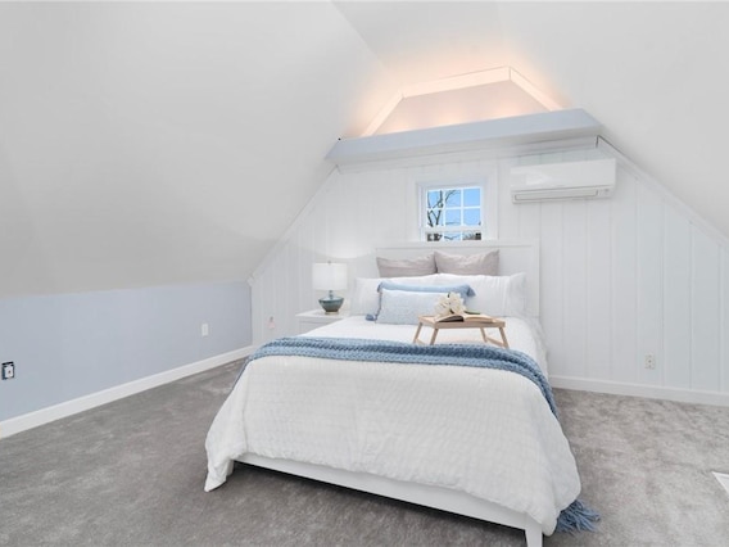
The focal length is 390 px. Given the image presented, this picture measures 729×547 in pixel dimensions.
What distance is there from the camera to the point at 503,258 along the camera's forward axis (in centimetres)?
327

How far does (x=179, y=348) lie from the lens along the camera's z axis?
3.56 metres

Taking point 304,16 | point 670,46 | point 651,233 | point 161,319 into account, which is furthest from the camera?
point 161,319

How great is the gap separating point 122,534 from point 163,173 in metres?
1.97

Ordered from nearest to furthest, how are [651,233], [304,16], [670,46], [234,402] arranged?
[670,46] → [234,402] → [304,16] → [651,233]

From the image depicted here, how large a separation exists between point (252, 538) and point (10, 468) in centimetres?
149

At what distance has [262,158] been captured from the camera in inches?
123

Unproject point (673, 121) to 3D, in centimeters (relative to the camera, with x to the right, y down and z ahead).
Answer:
(151, -74, 185)

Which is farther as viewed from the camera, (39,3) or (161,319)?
(161,319)

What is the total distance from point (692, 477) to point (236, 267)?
381 centimetres

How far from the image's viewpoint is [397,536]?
146 cm

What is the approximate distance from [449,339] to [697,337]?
2.01 m

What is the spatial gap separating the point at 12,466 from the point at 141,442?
57cm

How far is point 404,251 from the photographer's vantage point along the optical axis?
363cm

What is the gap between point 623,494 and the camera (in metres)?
1.66

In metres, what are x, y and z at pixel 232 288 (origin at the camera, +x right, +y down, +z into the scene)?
(-1.40, 0.16, 4.20)

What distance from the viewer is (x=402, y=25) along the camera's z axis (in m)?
2.70

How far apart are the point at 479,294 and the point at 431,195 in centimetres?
131

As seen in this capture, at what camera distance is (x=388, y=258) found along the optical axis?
3635mm

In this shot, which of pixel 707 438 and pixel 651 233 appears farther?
pixel 651 233

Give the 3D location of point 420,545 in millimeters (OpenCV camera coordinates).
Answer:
(204, 986, 1407)

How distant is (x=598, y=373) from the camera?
9.92 ft

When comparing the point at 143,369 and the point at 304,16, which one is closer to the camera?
the point at 304,16
